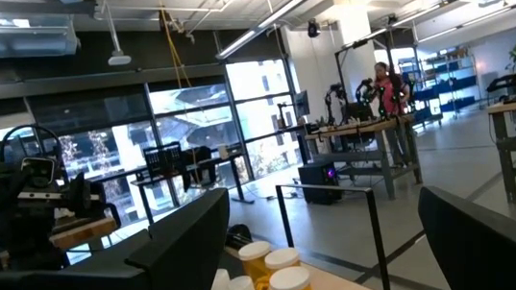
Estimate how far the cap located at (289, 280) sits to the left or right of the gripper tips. left by 2.3 centimeters
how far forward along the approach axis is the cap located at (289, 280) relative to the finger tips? 17.8 centimeters
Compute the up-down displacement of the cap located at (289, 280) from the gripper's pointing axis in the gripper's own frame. down by 20.1 centimeters
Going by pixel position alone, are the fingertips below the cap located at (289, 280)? no
